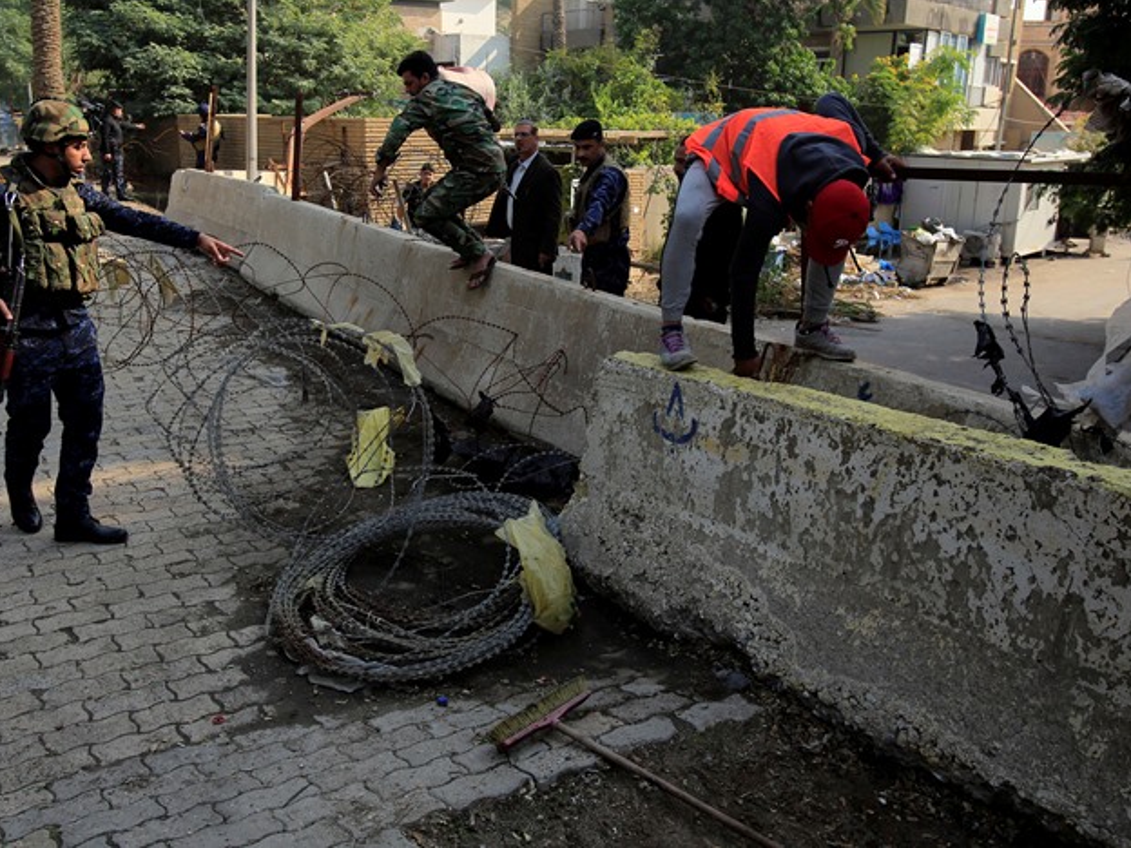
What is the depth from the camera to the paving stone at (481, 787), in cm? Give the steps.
Edge pixels: (436, 799), (525, 774)
Physical span across the view ≈ 29.4 cm
Apparent span = √((525 − 436)² + (799 − 774)²) = 92 px
Focal length ≈ 990 px
Depth = focal length × physical span ÷ apparent span = 990 × 29.4 ÷ 92 = 316.4 cm
